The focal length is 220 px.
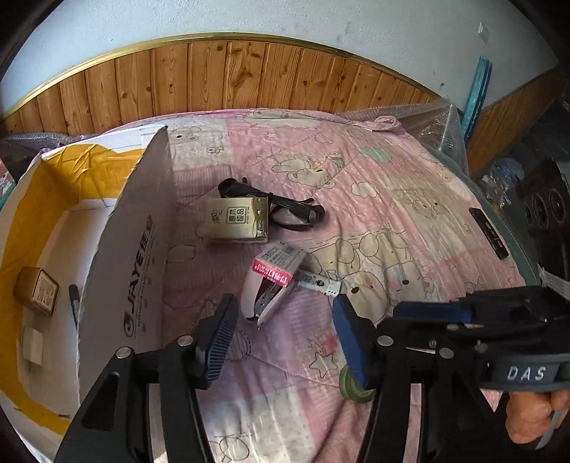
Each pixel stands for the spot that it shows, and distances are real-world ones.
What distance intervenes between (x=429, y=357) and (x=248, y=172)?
34.4 centimetres

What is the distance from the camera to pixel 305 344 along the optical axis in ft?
0.65

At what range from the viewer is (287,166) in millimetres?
378

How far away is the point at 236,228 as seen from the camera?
0.24 meters

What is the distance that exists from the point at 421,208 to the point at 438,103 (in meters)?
0.62

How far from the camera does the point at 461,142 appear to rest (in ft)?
2.08

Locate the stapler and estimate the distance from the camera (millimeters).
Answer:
[263,295], 204 millimeters

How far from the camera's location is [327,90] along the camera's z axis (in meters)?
0.51

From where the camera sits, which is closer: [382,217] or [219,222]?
[219,222]

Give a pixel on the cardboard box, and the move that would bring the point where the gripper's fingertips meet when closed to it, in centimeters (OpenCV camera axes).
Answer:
(135,249), offset (-11.2, -2.9, 0.6)

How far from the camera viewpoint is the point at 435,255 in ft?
1.00

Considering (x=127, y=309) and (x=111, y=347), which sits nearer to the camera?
(x=111, y=347)

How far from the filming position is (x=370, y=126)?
1.978 ft

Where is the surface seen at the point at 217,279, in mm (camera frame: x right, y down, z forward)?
(-72, 40, 224)

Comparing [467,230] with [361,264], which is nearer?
[361,264]

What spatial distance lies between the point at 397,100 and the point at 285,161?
556mm

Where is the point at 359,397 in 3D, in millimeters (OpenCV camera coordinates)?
(68, 143, 154)

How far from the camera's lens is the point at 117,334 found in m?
0.09

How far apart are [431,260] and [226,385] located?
33.5cm
